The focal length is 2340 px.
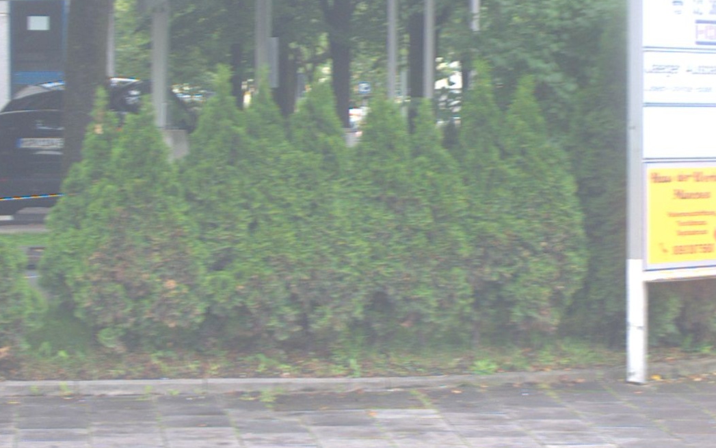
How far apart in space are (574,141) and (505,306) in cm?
254

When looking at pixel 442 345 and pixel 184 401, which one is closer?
pixel 184 401

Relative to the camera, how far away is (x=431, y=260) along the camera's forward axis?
12895mm

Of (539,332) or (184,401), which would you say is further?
(539,332)

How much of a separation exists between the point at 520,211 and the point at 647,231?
91 cm

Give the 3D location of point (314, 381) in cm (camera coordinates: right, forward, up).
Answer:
(-23, 1274, -85)

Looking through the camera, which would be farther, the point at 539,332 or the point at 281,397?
the point at 539,332

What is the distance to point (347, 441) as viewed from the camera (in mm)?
11251

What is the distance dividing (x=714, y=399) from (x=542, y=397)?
1001 mm

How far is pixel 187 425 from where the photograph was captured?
11.7m

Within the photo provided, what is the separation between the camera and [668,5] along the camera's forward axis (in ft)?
43.1

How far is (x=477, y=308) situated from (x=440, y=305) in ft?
0.75

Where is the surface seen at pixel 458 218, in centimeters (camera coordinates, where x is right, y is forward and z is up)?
(55, 1297, 3)

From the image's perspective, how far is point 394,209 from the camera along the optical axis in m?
12.9

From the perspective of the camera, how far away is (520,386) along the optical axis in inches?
512

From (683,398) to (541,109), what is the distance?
1806 mm

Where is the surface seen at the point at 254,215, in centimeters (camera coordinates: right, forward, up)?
(-56, 1269, 4)

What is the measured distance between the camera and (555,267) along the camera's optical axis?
43.3 feet

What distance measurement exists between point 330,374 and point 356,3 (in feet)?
76.9

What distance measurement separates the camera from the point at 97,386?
12517 mm

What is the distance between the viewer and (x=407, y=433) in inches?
454
